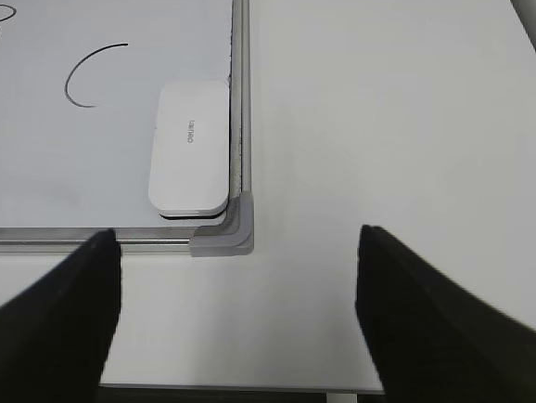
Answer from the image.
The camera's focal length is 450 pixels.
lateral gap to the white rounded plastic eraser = Left 0.03 m
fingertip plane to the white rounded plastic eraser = 0.20 m
